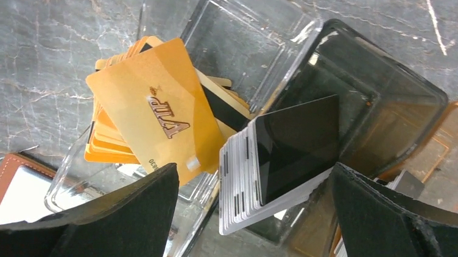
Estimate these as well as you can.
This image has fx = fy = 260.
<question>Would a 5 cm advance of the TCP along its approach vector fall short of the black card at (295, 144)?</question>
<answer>no</answer>
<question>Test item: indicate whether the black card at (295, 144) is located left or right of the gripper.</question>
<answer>right</answer>
